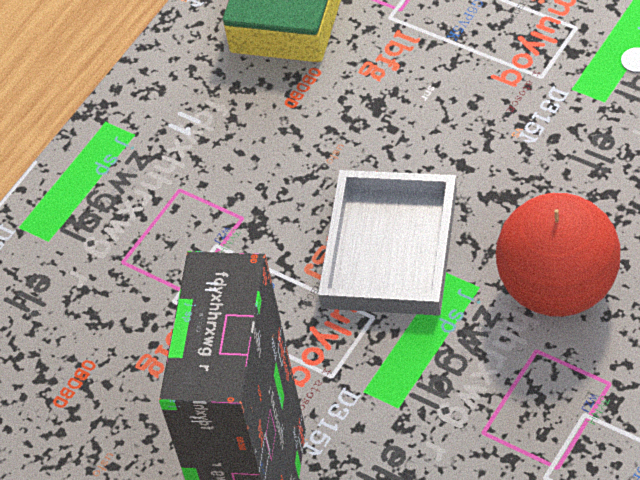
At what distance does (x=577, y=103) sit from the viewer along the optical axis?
1407 millimetres

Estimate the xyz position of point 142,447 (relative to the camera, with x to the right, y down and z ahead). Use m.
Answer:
(-0.109, 0.127, 1.289)

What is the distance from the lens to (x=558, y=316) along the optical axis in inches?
50.91

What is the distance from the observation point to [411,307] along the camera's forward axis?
131.8 cm

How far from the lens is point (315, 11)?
1434mm

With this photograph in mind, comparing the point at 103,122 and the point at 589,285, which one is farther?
the point at 103,122

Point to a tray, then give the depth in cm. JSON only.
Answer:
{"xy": [388, 242], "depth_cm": 135.4}

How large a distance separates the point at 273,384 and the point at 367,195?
0.803 ft

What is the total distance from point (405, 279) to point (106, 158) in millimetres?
232

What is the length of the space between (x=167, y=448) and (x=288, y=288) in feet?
0.442

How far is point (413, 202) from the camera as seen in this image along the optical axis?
1.371m

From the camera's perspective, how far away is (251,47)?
1455 mm

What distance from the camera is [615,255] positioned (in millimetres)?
1275

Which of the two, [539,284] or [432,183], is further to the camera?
[432,183]

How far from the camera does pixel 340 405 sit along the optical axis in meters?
1.290

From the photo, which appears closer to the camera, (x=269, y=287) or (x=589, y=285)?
(x=269, y=287)

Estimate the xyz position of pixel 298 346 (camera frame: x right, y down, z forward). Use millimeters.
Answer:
(-13, 67, 1319)

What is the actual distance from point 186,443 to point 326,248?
0.258 meters
